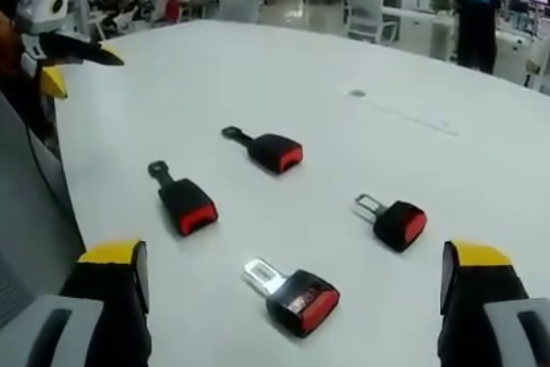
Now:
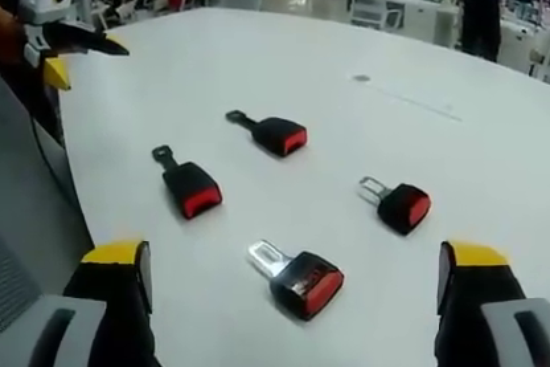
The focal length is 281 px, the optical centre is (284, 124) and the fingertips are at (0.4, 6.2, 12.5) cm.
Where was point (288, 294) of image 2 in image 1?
[284, 312]
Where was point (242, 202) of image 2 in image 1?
[237, 219]
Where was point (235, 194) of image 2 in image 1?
[231, 211]
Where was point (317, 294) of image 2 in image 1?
[313, 312]
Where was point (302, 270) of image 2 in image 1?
[297, 289]
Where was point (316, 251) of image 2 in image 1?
[311, 269]
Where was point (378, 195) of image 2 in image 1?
[374, 212]
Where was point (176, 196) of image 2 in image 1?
[172, 213]
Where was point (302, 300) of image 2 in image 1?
[298, 318]
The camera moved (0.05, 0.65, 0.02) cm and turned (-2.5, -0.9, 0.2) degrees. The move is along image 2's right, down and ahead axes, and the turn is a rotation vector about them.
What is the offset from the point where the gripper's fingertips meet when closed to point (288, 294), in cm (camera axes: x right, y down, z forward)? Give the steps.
Match in image 1: (284, 312)
Lens distortion: too large to triangulate
Depth by eye ≈ 19.5 cm
Right of the camera ≈ 0.4 cm
Down from the camera ≈ 13.6 cm
Offset = (right, down, depth) − fingertips = (0.4, 13.6, 19.5) − (0.4, 6.2, 12.5) = (0.0, 7.4, 7.0) cm
Is that point where the fingertips would close? no
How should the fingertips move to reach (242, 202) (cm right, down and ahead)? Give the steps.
Match in image 1: (237, 219)
Lens distortion: small
Without the rotation = (237, 219) rotated by (2.5, 0.9, -0.2) degrees = (242, 205)
Shift in y = 205 − 202 = 3 px, too small to triangulate
Depth by eye ≈ 31.9 cm
Right of the camera ≈ -4.9 cm
Down from the camera ≈ 9.1 cm
Offset = (right, down, depth) − fingertips = (-4.9, 9.1, 31.9) − (0.4, 6.2, 12.5) = (-5.3, 2.9, 19.4) cm
Is that point where the fingertips would close? no
